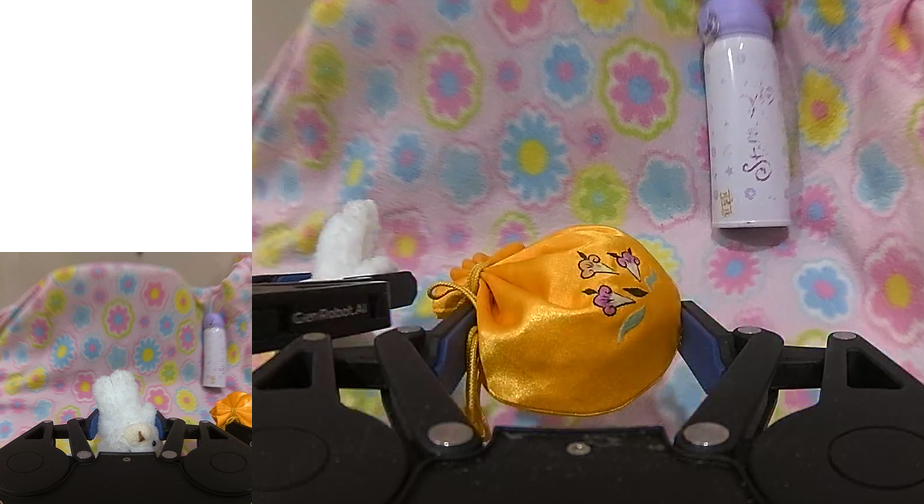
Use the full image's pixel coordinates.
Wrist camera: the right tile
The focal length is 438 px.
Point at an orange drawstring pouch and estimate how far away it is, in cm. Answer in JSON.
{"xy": [570, 320], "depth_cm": 11.1}
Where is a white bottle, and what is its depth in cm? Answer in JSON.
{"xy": [746, 122], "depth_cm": 30.6}
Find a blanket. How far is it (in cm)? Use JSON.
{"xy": [512, 99], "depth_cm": 36.1}
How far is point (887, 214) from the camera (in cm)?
24.3
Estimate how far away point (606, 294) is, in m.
0.116
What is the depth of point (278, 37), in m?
0.405
